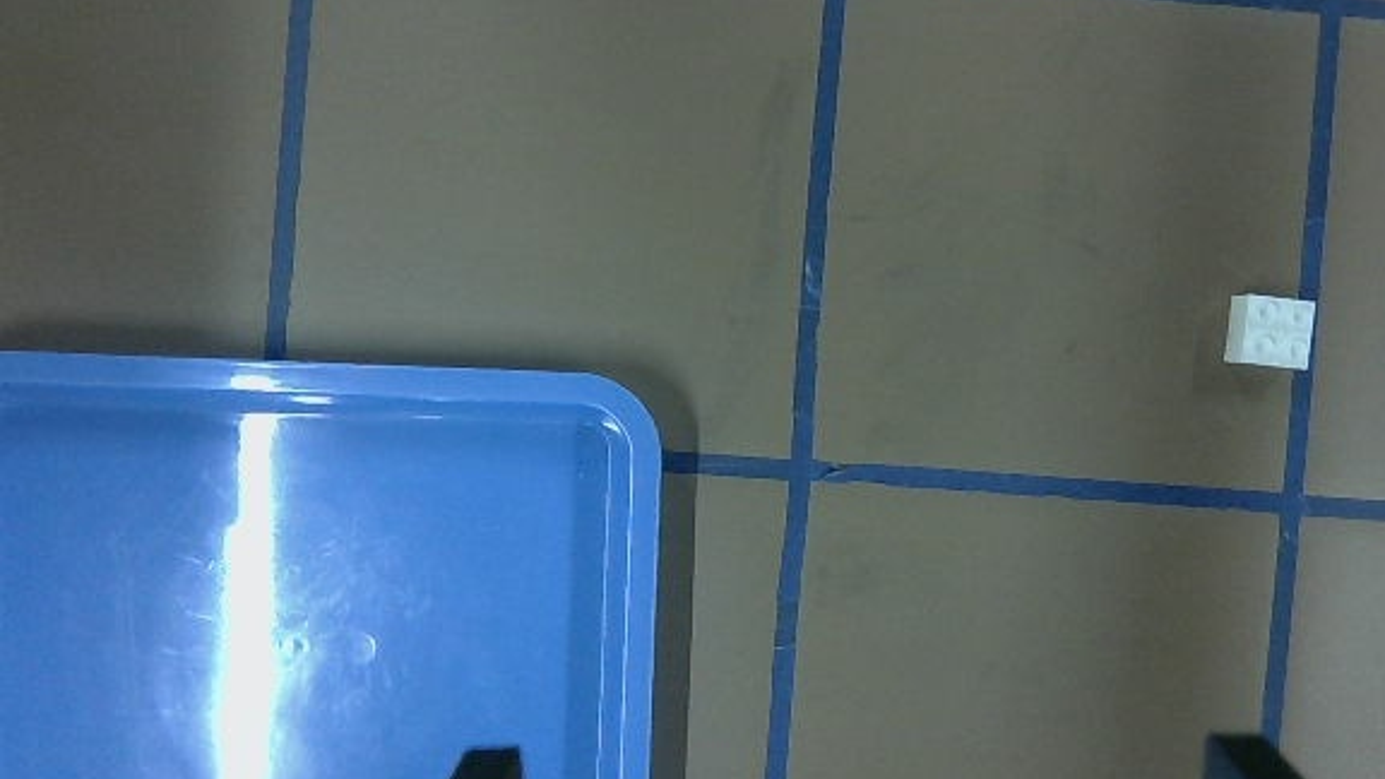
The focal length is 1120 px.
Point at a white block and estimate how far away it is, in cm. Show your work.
Position in the image: (1268, 328)
Edges: (1230, 326), (1311, 336)
Size in the image = √((1311 - 1230)² + (336 - 326)²) = 82 px
Physical size ≈ 3.7 cm
Depth = focal length · physical size / size in the image = 1120 · 3.7 / 82 = 50.5 cm
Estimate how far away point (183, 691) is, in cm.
51.2
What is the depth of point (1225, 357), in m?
0.531
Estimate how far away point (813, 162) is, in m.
0.521
